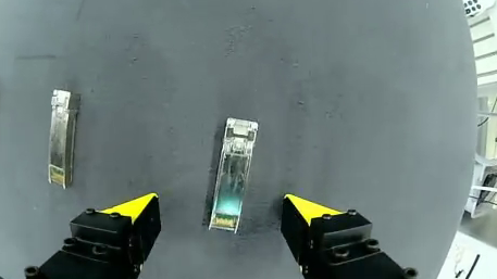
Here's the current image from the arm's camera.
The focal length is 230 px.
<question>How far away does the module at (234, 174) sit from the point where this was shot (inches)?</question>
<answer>About 4.4 inches.</answer>
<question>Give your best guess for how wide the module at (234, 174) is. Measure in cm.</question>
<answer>Just about 1.6 centimeters.</answer>
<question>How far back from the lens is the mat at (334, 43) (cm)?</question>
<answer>Maybe 11.5 centimeters.</answer>
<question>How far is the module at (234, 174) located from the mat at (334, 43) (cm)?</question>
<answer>Straight line: 9.0 centimeters.</answer>
